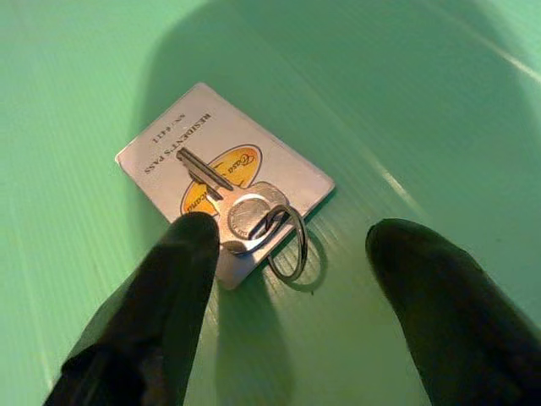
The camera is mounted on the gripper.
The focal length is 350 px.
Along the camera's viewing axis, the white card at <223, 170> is 13.0 cm out.
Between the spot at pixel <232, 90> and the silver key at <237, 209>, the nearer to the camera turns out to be the silver key at <237, 209>.
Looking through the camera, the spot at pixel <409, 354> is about 9.4 cm away.
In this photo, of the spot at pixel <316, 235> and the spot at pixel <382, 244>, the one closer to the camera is the spot at pixel <382, 244>.
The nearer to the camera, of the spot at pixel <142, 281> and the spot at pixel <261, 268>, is the spot at pixel <142, 281>.
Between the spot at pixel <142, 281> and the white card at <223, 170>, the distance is 6.9 cm.
